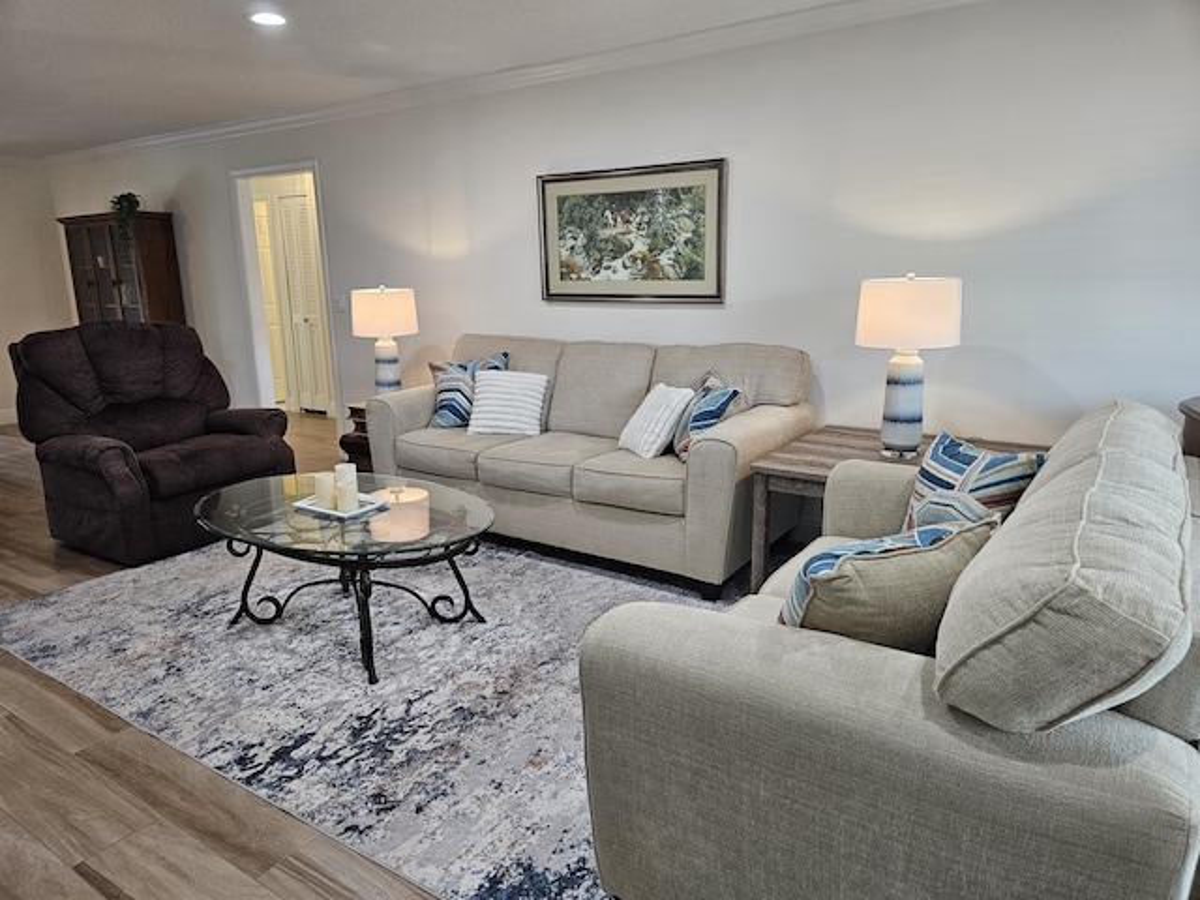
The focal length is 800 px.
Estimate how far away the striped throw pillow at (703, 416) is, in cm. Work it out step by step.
Edge pixels: (730, 384), (681, 461)
Real size ≈ 38.2 cm
Size in pixels = sqrt((730 - 681)^2 + (461 - 384)^2) = 91 px
Depth = focal length * real size / size in pixels = 800 * 38.2 / 91 = 335.8 cm
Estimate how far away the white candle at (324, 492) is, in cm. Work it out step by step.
Edge pixels: (323, 471), (325, 509)
Real size ≈ 13.4 cm
Size in pixels = sqrt((325 - 323)^2 + (509 - 471)^2) = 38 px
Depth = focal length * real size / size in pixels = 800 * 13.4 / 38 = 282.1 cm
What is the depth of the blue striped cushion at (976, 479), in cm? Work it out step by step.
Edge pixels: (915, 478), (1035, 477)
Real size ≈ 31.9 cm
Size in pixels = sqrt((1035 - 915)^2 + (478 - 477)^2) = 120 px
Depth = focal length * real size / size in pixels = 800 * 31.9 / 120 = 212.7 cm
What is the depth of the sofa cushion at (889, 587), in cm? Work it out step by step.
Edge pixels: (780, 620), (997, 525)
Real size ≈ 39.9 cm
Size in pixels = sqrt((997 - 780)^2 + (620 - 525)^2) = 237 px
Depth = focal length * real size / size in pixels = 800 * 39.9 / 237 = 134.7 cm
